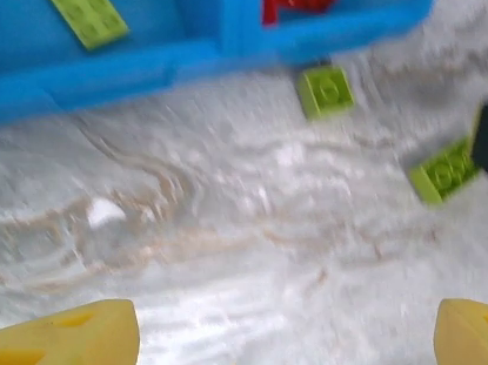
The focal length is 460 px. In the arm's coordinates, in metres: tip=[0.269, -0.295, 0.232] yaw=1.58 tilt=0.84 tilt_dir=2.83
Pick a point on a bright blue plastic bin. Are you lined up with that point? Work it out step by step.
Bright blue plastic bin: at (6, 60)
Going straight down, the gripper lands at: (172, 316)
Error right in the picture ~ -0.117 m
Error up in the picture ~ 0.153 m
Picture right, in the arm's axes = (cos(yaw), sin(yaw)) = (cos(1.58), sin(1.58)) = (-0.009, 1.000)
Picture up, in the arm's axes = (-sin(yaw), cos(yaw)) = (-1.000, -0.009)
Move = error right * picture right + error up * picture up = -0.117 * (-0.009, 1.000) + 0.153 * (-1.000, -0.009) = (-0.152, -0.118) m
Goal = tip + move = (0.269, -0.295) + (-0.152, -0.118) = (0.117, -0.413) m
Length of the move = sqrt((-0.152)**2 + (-0.118)**2) = 0.192 m
Lined up (within 0.02 m)? 0.192 >= 0.02, so no
